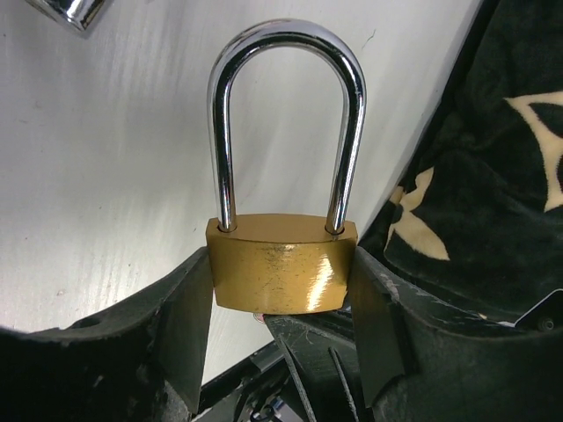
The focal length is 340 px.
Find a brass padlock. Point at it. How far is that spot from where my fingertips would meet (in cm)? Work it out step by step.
Where the fingertips would meet: pixel (281, 254), depth ≈ 14.9 cm
Brass padlock: pixel (276, 263), depth ≈ 12.2 cm
Forward = object depth - fingertip depth = 12.2 - 14.9 = -2.7 cm
Right of the fingertips ≈ -0.1 cm
Down from the fingertips ≈ 0.0 cm
Straight-line distance = √(forward² + right² + down²) = √((-2.7)² + (-0.1)² + 0.0²) = 2.7 cm
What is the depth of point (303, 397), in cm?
17.6
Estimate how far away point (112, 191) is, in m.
0.142
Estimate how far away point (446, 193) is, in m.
0.397
